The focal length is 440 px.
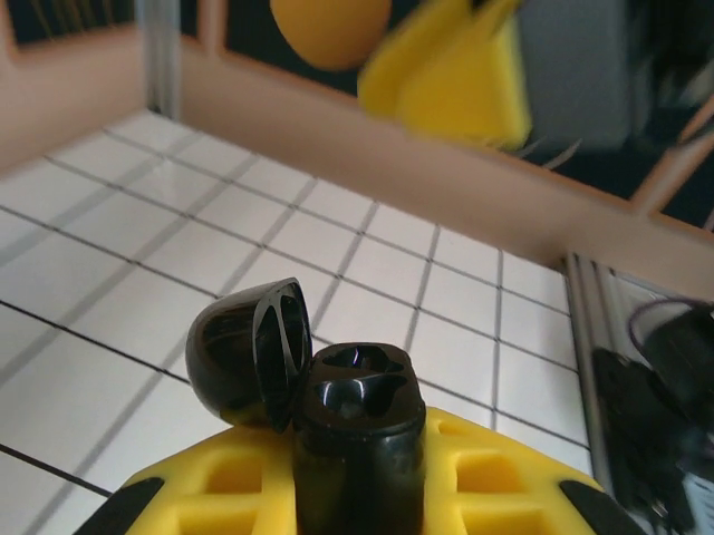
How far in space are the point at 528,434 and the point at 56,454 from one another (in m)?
0.401

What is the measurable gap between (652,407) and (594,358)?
109 mm

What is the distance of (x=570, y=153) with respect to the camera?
626 mm

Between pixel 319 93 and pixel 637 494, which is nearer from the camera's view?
pixel 637 494

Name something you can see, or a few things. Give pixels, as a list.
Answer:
- black case [357,417]

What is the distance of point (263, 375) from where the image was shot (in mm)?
74

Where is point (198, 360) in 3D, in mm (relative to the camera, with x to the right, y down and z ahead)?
(-27, 16, 76)

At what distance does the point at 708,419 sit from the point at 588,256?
1.226 ft

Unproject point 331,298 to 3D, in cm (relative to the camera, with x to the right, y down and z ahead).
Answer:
(-2.6, 3.2, 49.8)

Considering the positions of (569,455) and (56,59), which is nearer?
(569,455)

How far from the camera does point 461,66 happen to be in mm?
125

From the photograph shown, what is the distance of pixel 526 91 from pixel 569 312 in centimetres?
53.6

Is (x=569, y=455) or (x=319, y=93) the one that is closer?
(x=569, y=455)

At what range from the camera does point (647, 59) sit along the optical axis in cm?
13.5

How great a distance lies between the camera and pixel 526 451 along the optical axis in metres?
0.074

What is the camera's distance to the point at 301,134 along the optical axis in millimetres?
723

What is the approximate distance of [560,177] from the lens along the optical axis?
650 mm

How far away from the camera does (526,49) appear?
0.120m
